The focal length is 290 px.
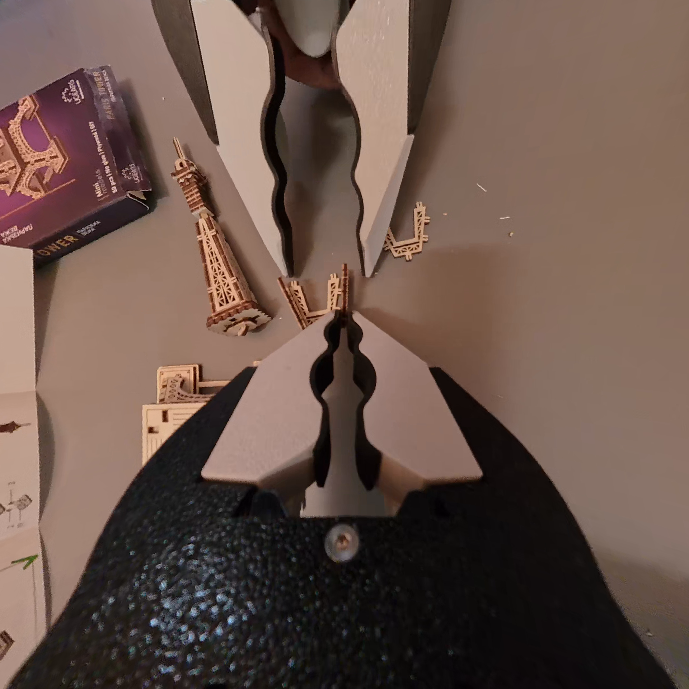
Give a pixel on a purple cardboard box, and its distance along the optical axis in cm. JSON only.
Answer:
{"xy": [63, 164], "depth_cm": 17.1}

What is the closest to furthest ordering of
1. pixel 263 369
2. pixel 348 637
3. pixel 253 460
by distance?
pixel 348 637
pixel 253 460
pixel 263 369

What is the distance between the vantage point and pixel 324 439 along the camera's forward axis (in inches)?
2.88

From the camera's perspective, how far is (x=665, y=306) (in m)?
0.15

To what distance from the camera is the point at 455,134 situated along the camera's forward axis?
16.6 centimetres

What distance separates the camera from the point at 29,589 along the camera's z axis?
16.5cm

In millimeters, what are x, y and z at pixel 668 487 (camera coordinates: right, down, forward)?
(158, 70, 141)

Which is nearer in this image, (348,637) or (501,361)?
(348,637)

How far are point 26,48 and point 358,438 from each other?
345 mm

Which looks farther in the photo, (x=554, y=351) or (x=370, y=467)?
(x=554, y=351)

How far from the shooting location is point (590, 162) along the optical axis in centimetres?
15.6

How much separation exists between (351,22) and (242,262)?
11.6 cm

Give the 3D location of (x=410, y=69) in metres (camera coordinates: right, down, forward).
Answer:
(0.023, -0.097, 0.102)

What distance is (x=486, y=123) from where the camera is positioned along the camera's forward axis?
164 mm

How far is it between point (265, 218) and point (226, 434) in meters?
0.10

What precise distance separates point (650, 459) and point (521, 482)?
0.459ft

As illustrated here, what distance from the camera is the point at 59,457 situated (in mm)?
176

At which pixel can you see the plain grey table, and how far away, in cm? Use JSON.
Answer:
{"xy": [559, 261], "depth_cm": 15.5}

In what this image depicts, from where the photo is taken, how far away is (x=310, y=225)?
171 millimetres
